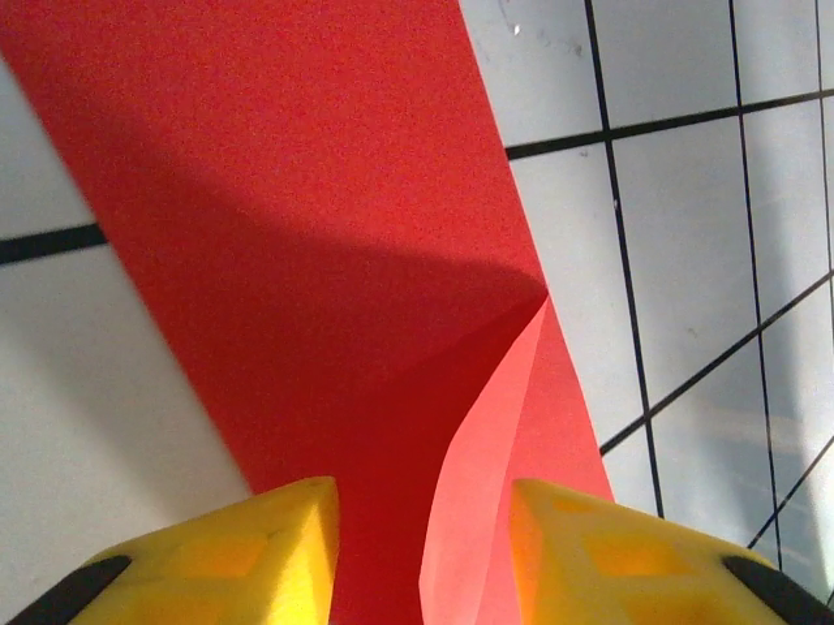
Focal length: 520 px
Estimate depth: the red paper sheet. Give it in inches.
4.3 inches
